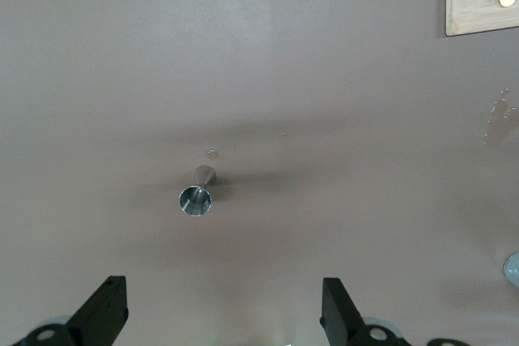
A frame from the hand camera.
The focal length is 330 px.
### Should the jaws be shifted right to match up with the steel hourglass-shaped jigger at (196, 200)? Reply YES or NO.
NO.

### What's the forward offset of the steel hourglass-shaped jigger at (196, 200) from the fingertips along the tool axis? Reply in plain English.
To be level with the steel hourglass-shaped jigger at (196, 200), the gripper must still advance 14.4 inches.

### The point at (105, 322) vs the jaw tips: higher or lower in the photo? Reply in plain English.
The point at (105, 322) is lower in the photo.

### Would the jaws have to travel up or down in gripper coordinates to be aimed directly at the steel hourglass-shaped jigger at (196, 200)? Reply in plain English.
To aim directly at the steel hourglass-shaped jigger at (196, 200), the end effector must shift, in its own frame, down.

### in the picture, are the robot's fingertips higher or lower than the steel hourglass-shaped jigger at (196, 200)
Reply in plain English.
The robot's fingertips are lower in the picture.

